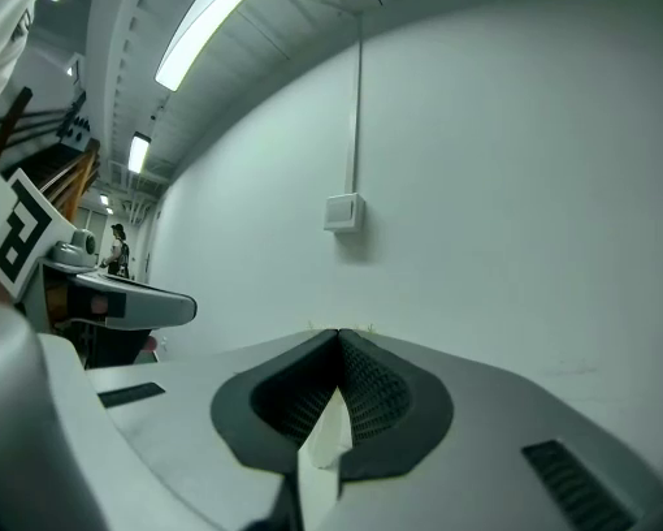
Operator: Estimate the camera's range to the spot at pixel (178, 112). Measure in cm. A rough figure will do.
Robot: approximately 136cm
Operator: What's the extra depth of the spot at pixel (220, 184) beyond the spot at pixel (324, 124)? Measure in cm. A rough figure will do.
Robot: approximately 46cm
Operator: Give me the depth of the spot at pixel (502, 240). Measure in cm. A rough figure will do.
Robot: approximately 28cm
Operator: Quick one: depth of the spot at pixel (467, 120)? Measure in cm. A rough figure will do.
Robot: approximately 32cm
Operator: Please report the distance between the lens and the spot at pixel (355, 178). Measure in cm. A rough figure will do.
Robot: approximately 48cm
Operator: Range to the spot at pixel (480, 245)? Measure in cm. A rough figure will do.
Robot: approximately 31cm
